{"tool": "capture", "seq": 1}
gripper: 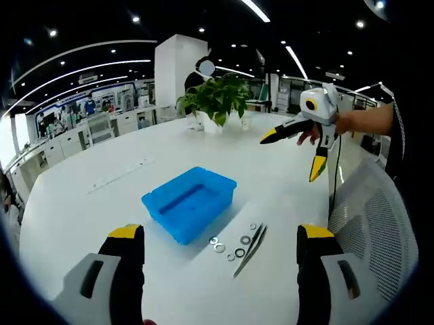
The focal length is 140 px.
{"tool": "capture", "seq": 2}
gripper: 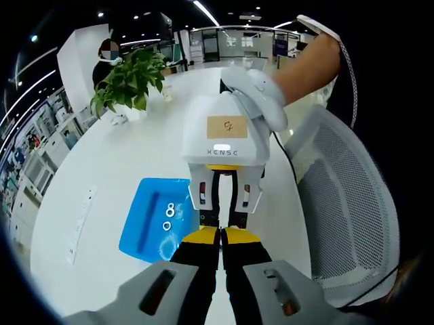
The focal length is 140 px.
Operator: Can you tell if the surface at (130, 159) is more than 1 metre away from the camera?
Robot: no
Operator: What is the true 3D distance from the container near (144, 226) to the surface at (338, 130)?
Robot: 0.47 metres
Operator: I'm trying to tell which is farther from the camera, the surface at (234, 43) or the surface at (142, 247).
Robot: the surface at (234, 43)
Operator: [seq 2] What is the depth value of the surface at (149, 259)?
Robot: 0.17 metres
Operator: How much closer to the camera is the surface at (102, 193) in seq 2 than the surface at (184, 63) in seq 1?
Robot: 2.35 metres
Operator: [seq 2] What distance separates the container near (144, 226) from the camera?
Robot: 0.25 metres
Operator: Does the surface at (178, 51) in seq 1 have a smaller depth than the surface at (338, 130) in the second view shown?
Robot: no
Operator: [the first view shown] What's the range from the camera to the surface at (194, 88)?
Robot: 0.74 metres
